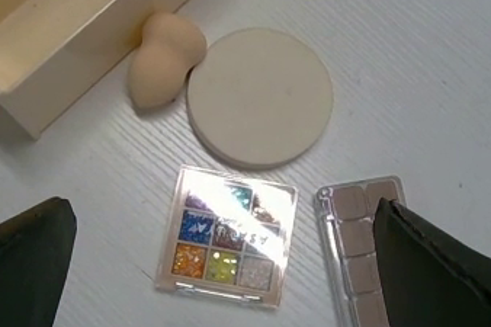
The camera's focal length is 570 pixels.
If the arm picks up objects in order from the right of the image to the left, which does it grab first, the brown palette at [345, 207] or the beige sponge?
the brown palette
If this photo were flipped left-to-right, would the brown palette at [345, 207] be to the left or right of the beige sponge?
left
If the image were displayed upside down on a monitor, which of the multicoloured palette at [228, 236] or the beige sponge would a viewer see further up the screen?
the multicoloured palette
